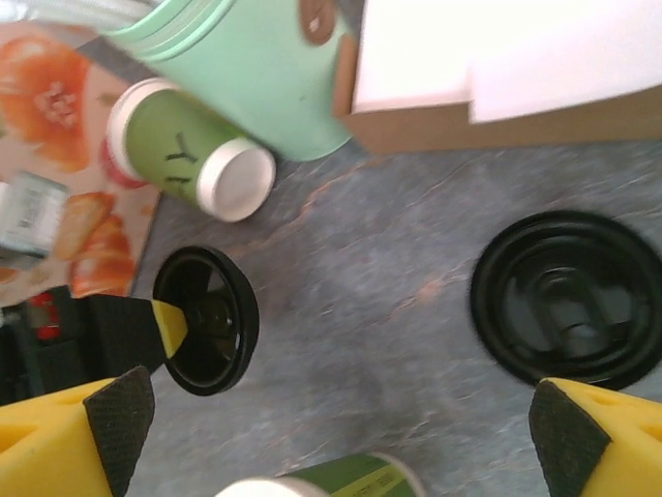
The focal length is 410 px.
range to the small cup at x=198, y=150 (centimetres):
28
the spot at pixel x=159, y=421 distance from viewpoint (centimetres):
33
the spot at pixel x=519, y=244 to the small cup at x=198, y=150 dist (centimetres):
22
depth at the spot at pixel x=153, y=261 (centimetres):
38
